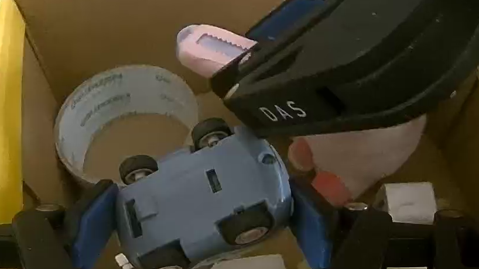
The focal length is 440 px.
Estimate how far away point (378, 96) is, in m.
0.083
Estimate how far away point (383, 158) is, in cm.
20.7
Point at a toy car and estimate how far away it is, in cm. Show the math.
Pixel: (191, 207)
Opposite edges: (118, 236), (279, 156)
Size in the image = √((279 - 118)² + (236 - 156)²) = 180 px
Actual size ≈ 5.5 cm
Depth = focal length × actual size / size in the image = 440 × 5.5 / 180 = 13.4 cm
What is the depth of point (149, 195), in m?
0.133
